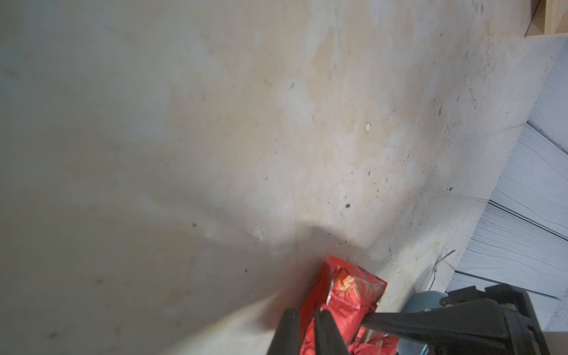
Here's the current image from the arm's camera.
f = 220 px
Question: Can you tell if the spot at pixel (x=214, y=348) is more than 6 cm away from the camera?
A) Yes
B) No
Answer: A

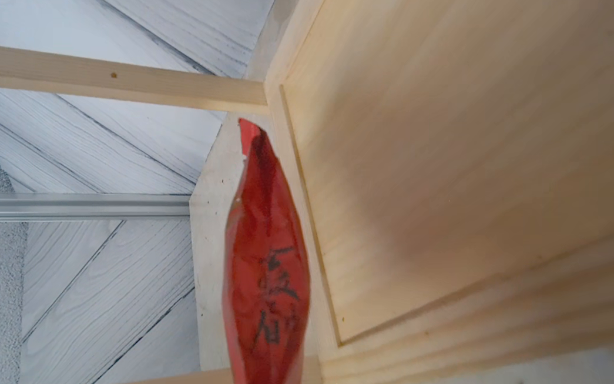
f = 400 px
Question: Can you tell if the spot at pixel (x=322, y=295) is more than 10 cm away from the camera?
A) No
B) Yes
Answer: B

